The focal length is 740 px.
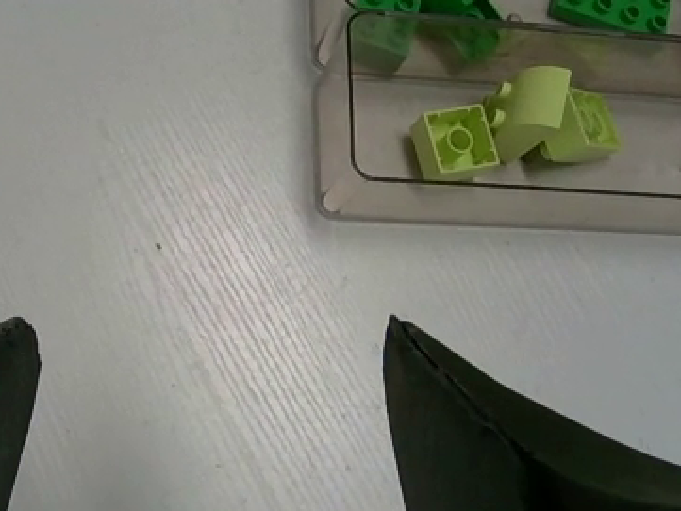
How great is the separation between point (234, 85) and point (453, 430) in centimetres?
29.4

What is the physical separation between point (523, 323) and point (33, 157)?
25.3 centimetres

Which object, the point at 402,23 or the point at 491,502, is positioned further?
the point at 402,23

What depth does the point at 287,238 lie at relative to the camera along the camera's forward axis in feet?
1.180

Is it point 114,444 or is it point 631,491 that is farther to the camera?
point 114,444

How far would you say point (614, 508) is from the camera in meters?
0.065

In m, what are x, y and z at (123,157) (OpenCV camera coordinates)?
(-0.105, -0.047, 0.347)

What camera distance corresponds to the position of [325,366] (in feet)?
1.148

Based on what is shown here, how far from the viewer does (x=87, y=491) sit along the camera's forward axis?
1.012ft

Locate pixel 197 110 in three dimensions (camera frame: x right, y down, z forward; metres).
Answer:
(-0.071, -0.072, 0.362)

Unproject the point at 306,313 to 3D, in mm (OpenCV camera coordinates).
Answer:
(-17, 28, 354)

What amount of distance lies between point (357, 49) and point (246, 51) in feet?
0.195

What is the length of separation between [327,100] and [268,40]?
0.172 ft

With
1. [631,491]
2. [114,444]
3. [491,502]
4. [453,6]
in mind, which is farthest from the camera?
[453,6]

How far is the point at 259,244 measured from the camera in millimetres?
355

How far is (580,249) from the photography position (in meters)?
0.401

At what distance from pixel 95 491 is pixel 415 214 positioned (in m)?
0.195

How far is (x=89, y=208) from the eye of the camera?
1.105 feet

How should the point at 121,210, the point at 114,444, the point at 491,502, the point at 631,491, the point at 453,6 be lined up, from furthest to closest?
the point at 453,6
the point at 121,210
the point at 114,444
the point at 491,502
the point at 631,491

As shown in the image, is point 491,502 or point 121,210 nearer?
point 491,502

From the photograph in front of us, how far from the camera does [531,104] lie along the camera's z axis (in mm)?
360

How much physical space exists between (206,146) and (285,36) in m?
0.075

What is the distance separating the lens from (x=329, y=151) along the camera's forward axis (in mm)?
352
